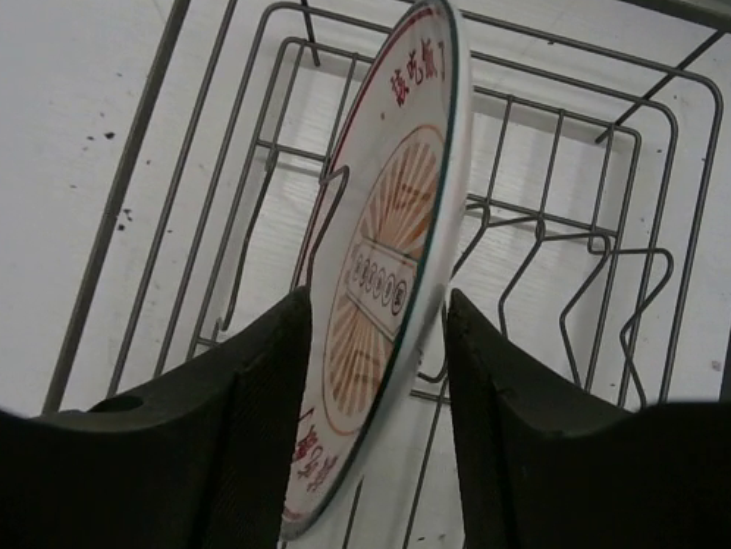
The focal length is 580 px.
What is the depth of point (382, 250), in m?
0.186
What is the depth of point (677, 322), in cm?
32.6
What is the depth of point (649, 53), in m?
0.357
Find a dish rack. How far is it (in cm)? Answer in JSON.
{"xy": [592, 289], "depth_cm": 33.7}
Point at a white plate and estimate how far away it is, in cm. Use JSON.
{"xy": [382, 234], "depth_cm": 19.1}
